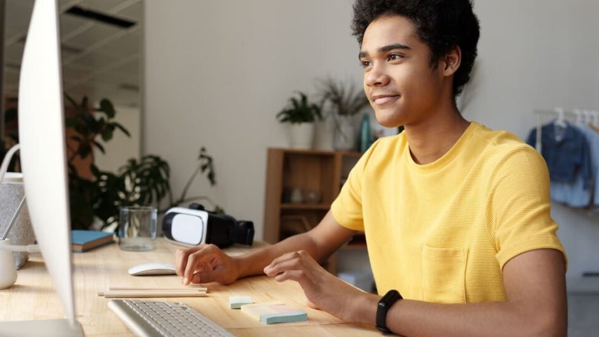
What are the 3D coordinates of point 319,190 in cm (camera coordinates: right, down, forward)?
(14, 15, 442)

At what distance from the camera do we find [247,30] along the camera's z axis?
13.6 ft

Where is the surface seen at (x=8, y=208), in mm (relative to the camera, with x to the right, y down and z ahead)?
(-665, 91, 1424)

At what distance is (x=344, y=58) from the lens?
443 centimetres

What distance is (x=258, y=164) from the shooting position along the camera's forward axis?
4202 mm

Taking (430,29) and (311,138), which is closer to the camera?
(430,29)

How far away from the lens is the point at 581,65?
5216 millimetres

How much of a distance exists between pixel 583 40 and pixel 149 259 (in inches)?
186

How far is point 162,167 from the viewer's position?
12.2ft

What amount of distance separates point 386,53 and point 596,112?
4243 mm

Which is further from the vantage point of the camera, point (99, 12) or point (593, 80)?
point (593, 80)

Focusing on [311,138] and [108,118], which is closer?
[108,118]

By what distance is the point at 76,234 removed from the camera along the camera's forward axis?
1.92m

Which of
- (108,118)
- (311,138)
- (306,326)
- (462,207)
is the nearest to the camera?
(306,326)

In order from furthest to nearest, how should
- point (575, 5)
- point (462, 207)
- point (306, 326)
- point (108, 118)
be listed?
point (575, 5) > point (108, 118) > point (462, 207) > point (306, 326)

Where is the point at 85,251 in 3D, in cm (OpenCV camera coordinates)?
(-61, 23, 176)

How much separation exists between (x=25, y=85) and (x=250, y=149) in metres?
3.37

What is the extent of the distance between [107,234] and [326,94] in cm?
256

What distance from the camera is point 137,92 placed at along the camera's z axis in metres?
3.78

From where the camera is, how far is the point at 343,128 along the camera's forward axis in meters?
4.27

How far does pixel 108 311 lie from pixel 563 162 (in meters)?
4.25

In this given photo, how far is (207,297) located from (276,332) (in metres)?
0.30

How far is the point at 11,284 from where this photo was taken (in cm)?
124
